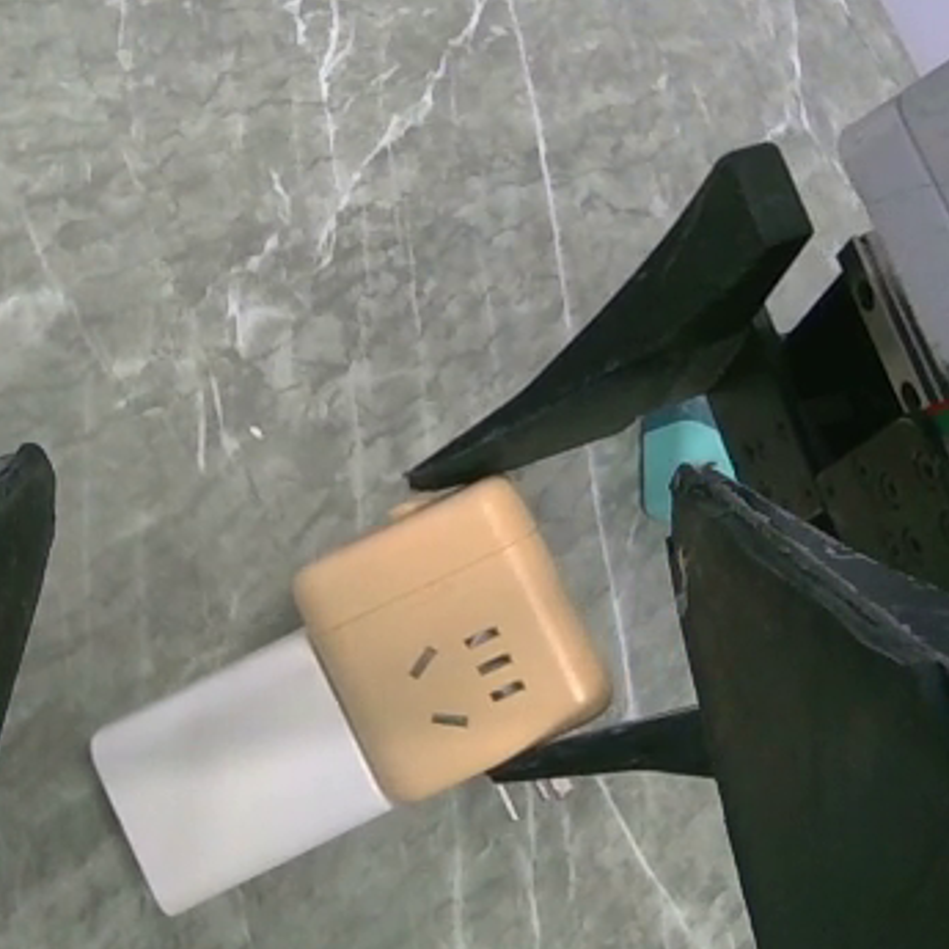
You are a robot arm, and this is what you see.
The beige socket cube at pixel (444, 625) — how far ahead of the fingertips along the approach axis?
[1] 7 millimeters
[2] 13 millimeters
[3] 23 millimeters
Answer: 3
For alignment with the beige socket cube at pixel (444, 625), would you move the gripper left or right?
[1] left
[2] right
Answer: 2
